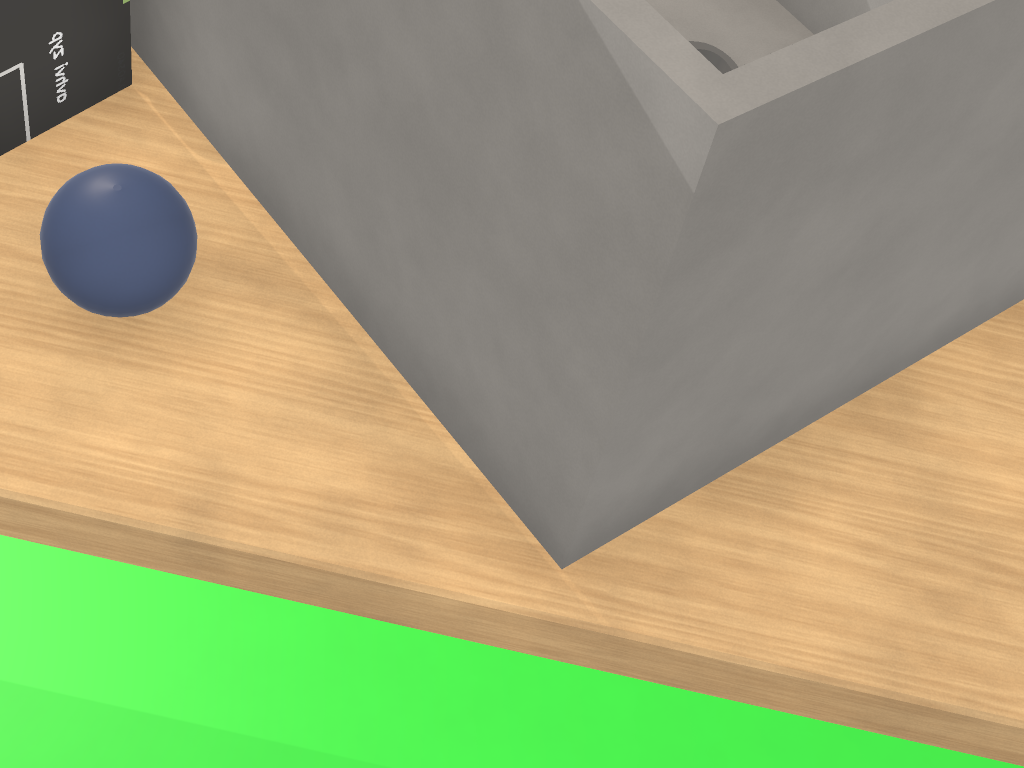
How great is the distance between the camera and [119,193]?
596 mm

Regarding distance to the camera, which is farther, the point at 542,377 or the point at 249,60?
the point at 249,60

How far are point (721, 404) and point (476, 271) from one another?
0.318 ft

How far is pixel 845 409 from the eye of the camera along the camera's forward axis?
663 millimetres

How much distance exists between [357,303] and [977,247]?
23.5 centimetres

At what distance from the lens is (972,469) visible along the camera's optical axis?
2.148 feet

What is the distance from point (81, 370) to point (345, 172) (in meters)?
0.12

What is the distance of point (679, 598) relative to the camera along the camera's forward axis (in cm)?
59.8

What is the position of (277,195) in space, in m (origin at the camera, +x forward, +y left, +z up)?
(0.663, 0.093, 0.075)

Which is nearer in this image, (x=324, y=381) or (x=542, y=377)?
(x=542, y=377)

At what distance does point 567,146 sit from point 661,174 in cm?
4.1

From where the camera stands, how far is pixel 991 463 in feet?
2.16

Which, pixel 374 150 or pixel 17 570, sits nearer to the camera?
pixel 374 150

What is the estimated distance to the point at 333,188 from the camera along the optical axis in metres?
0.62

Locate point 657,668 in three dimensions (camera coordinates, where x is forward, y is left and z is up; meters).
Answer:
(0.599, -0.052, -0.102)

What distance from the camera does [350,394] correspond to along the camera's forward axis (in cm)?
62.9

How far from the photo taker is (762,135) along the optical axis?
445mm

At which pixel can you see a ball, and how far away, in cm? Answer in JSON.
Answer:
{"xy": [118, 240], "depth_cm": 59.2}
